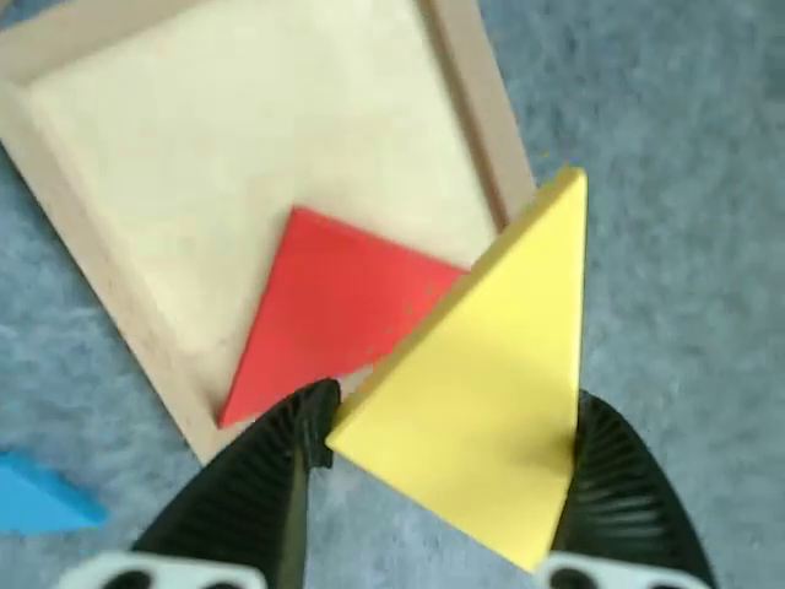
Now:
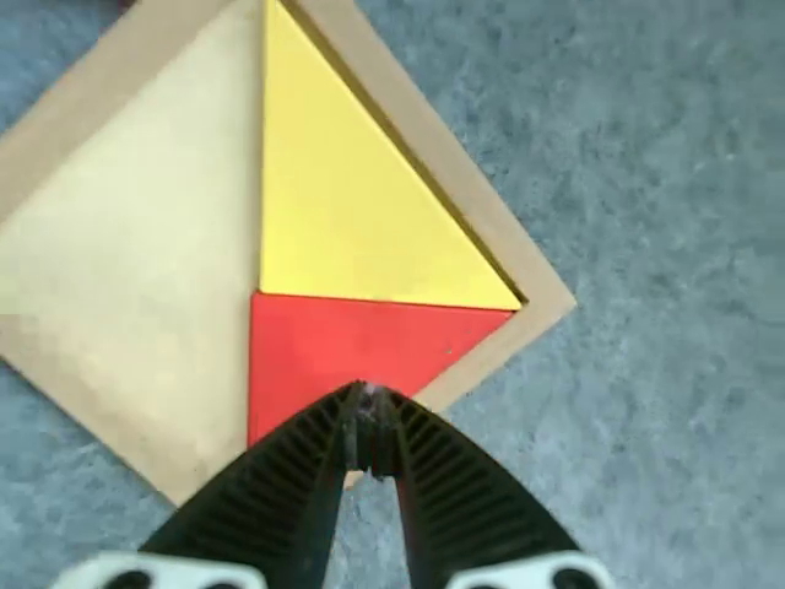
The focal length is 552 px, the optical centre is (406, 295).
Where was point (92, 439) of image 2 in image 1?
[94, 304]
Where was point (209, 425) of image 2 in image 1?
[210, 320]
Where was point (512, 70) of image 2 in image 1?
[576, 80]
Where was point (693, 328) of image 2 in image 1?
[651, 349]
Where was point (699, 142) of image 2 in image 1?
[704, 193]
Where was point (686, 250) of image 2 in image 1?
[665, 281]
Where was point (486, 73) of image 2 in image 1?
[554, 75]
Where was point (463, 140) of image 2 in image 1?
[519, 129]
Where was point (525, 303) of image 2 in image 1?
hidden
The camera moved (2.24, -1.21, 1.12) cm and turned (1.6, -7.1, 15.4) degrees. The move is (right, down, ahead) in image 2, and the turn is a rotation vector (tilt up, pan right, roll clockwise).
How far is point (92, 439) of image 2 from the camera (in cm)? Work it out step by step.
Match in image 1: (94, 304)
Lens distortion: small
With the camera's turn undone = (94, 304) rotated by (-1.6, 7.1, -15.4) degrees = (192, 388)
Parallax in x = 192 - 92 = 100 px
Pixels from centre = 192 - 406 = -214 px
Depth = (focal length × move right - pixels from centre × move ahead) / parallax = (552 × 2.24 - (-214) × 1.12) / 100 = (1236.48 - (-239.68)) / 100 = 1476.16 / 100 = 14.8 cm
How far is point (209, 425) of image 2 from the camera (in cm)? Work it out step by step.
Match in image 1: (210, 320)
Lens distortion: small
With the camera's turn undone = (210, 320) rotated by (-1.6, 7.1, -15.4) degrees = (298, 375)
Parallax in x = 298 - 209 = 89 px
Pixels from centre = 298 - 406 = -108 px
Depth = (focal length × move right - pixels from centre × move ahead) / parallax = (552 × 2.24 - (-108) × 1.12) / 89 = (1236.48 - (-120.96)) / 89 = 1357.44 / 89 = 15.3 cm
